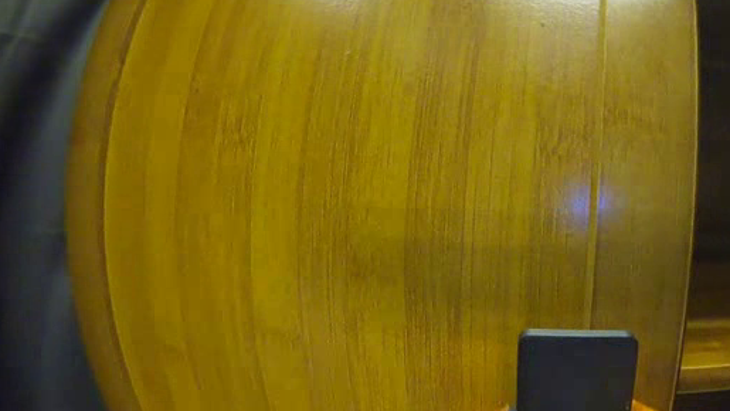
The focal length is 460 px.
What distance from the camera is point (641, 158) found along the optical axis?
12.2 cm

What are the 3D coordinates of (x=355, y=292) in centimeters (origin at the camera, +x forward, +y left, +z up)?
(15.3, 0.5, -3.3)

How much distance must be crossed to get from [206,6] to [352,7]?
73 mm

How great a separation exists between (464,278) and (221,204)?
9.8cm

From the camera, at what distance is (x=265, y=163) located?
166 millimetres

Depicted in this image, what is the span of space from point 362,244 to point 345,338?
0.04 meters

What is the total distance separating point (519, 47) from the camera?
135mm

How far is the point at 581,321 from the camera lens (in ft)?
0.42

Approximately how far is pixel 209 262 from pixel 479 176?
0.373 ft

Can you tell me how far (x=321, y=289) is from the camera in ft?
0.52

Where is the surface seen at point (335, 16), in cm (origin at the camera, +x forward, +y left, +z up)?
(15.5, 1.7, 7.6)

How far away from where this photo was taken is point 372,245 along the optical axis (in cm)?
15.2

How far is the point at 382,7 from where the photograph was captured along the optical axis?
5.87 inches

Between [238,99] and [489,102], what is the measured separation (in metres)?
0.10

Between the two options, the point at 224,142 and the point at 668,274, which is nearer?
the point at 668,274

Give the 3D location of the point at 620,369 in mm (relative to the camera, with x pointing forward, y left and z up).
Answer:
(94, -61, -49)

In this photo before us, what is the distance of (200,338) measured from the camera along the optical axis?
0.18 m

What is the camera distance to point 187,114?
0.582ft

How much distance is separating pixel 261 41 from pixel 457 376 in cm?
15.3

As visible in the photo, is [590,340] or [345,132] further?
[345,132]
